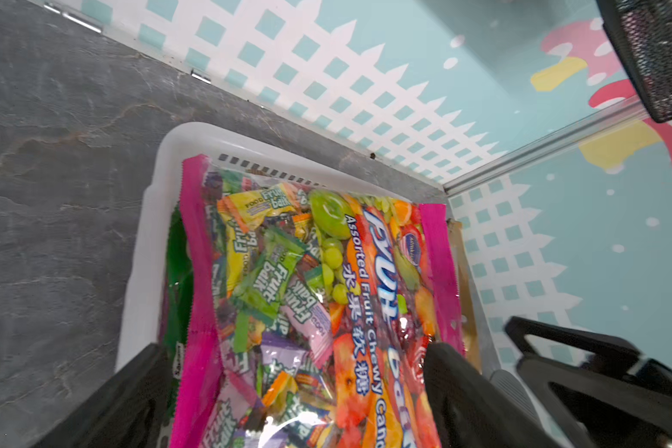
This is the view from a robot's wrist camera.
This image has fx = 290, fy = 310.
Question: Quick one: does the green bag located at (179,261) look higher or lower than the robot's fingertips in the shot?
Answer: higher

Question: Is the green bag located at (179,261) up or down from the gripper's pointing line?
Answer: down

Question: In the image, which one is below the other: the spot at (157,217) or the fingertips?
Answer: the fingertips

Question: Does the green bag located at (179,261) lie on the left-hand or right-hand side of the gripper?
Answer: left

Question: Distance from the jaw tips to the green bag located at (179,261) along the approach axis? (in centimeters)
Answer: about 9.0 centimeters

